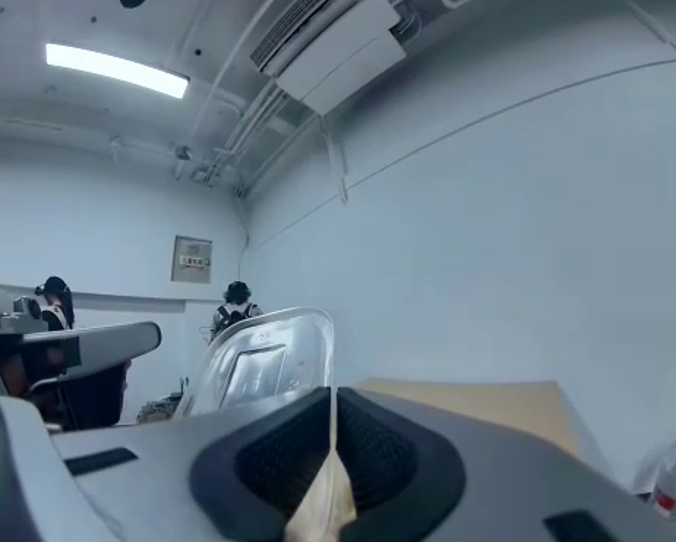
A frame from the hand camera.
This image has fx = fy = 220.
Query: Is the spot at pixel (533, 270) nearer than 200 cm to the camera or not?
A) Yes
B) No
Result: A
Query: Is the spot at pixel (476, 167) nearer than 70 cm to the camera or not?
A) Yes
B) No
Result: B
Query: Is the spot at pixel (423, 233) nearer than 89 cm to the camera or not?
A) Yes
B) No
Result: B
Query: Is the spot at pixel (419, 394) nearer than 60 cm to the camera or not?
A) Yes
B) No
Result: B
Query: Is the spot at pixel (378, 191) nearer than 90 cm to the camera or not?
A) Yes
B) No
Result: B
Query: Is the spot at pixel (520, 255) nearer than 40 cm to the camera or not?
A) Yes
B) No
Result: B
